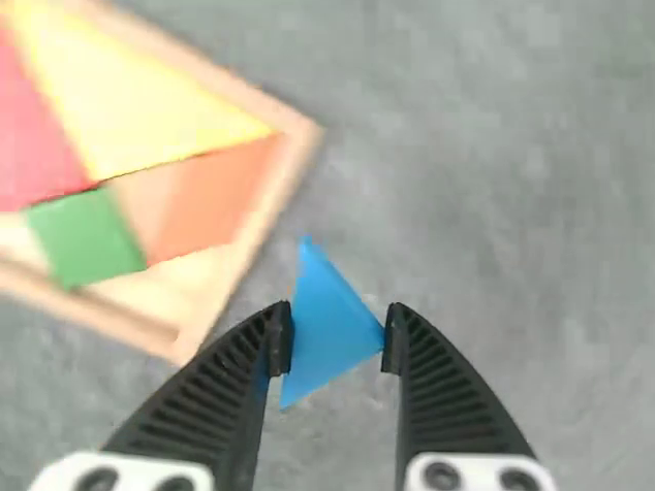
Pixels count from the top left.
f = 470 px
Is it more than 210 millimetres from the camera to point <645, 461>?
yes
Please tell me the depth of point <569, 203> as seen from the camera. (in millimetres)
218 millimetres
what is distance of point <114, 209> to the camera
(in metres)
0.185 metres
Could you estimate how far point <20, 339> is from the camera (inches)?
8.2 inches
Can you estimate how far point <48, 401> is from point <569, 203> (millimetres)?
260 millimetres
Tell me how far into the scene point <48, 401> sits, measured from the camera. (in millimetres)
221 millimetres
